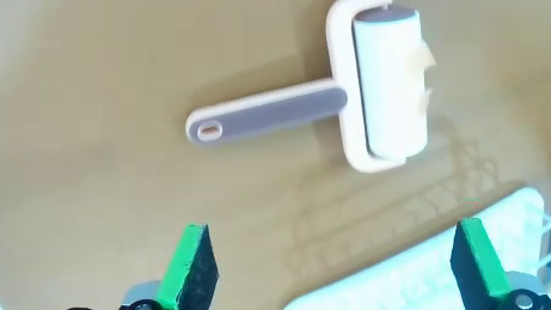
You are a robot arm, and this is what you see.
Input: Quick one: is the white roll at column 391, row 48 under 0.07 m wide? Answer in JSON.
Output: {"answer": true}
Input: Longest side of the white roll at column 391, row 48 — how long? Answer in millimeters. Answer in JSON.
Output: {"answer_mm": 107}
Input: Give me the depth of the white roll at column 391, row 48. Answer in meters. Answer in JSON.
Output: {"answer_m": 0.271}
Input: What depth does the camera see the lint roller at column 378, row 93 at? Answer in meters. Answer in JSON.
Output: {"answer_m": 0.290}
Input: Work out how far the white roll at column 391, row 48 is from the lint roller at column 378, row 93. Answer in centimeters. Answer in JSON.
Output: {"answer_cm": 3.4}
